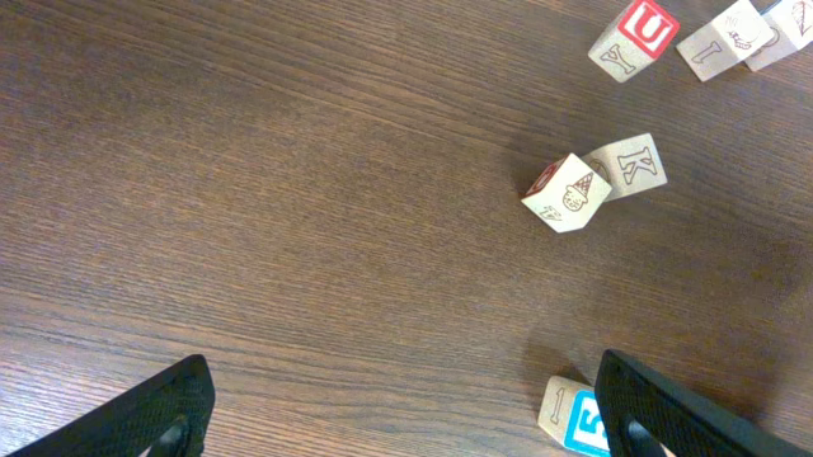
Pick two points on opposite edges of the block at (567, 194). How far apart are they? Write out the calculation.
Physical size ≈ 3.7 cm
Edge pixels: (546, 221), (589, 168)
Apparent size = √((589 - 546)² + (221 - 168)²) = 68 px
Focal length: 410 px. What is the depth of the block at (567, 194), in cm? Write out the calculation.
Distance from the camera = focal length · physical size / apparent size = 410 · 3.7 / 68 = 22.3 cm
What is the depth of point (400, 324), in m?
0.23
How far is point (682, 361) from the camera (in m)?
0.25
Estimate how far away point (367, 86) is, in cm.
24.5
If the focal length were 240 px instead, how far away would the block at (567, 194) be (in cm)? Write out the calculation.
Distance from the camera = focal length · physical size / apparent size = 240 · 3.7 / 68 = 13.1 cm
